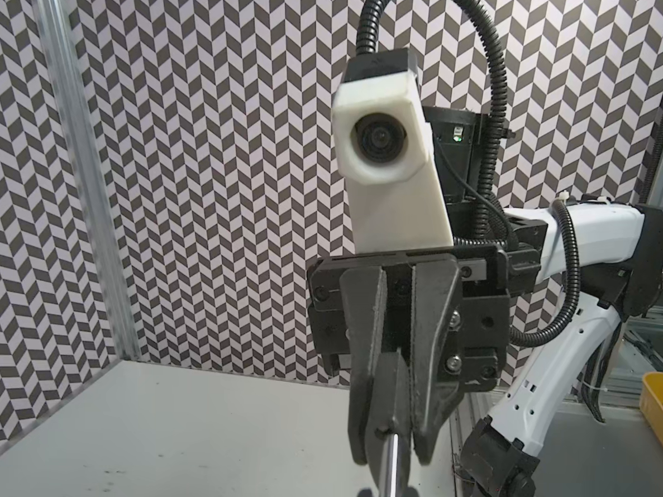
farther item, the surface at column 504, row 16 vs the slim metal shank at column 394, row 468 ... the surface at column 504, row 16
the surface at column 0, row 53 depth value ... 66.3 centimetres
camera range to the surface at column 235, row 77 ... 70.2 centimetres
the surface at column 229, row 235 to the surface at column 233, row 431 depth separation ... 15.2 centimetres
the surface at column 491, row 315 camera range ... 17.5 centimetres
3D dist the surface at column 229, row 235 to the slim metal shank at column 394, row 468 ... 73.6 centimetres
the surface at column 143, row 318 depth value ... 88.9 centimetres
